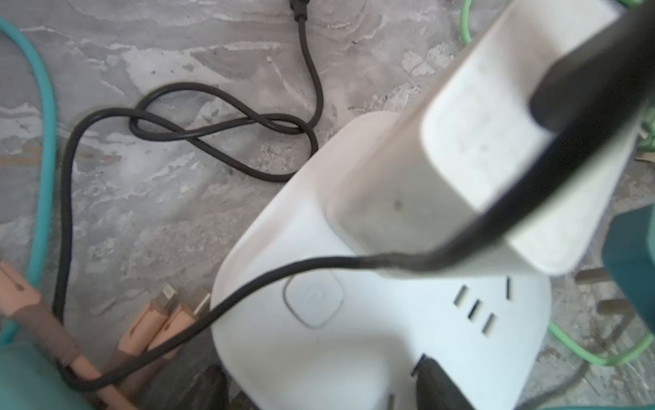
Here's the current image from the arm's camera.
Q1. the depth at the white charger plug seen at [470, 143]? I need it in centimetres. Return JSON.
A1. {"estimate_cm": 5.1}

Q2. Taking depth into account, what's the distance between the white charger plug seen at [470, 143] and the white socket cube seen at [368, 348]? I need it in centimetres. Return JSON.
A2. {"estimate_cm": 6.7}

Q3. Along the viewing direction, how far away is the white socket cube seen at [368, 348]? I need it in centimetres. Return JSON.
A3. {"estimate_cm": 9.7}

